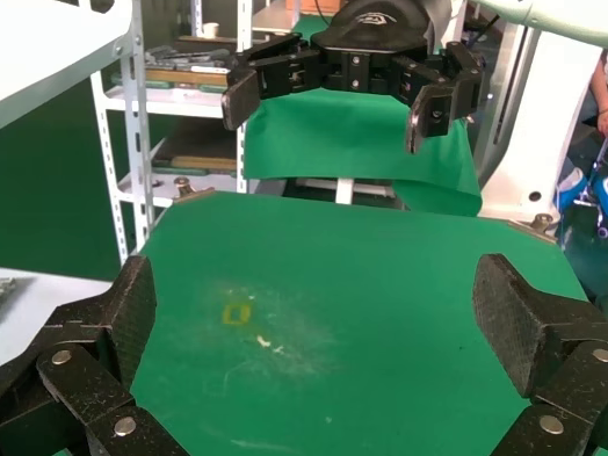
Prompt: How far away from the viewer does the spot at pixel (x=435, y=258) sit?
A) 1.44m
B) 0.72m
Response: B

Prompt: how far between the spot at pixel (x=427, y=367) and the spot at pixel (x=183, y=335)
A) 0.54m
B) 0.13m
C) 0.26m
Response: C

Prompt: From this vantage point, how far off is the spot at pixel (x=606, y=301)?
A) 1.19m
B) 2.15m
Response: B

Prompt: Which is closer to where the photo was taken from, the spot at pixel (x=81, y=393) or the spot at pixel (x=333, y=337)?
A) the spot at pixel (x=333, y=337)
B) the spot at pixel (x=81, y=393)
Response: B

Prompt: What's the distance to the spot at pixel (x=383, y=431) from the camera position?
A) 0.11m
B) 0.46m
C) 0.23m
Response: B

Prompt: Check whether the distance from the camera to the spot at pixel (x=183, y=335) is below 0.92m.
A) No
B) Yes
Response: B

